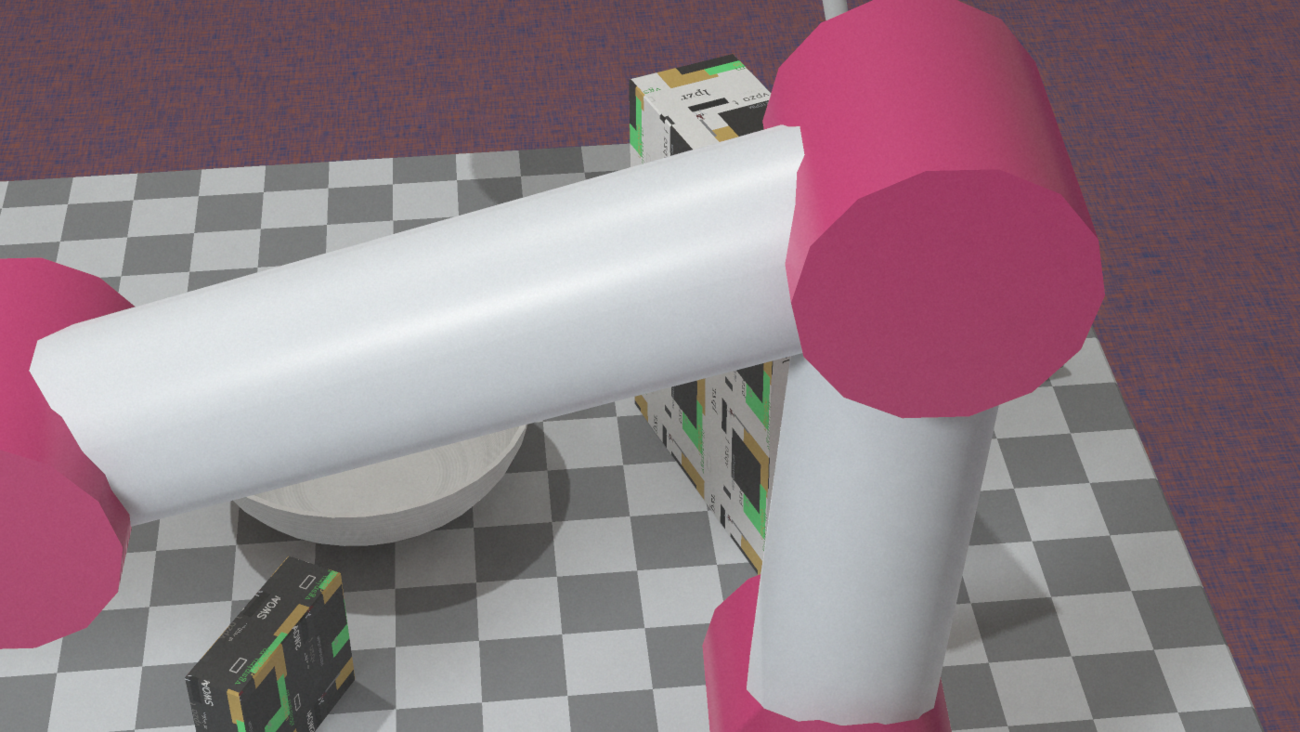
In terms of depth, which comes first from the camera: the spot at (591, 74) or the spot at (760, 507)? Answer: the spot at (760, 507)
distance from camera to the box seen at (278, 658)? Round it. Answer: 0.95 meters
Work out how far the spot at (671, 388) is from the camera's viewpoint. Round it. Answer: 1.13 meters
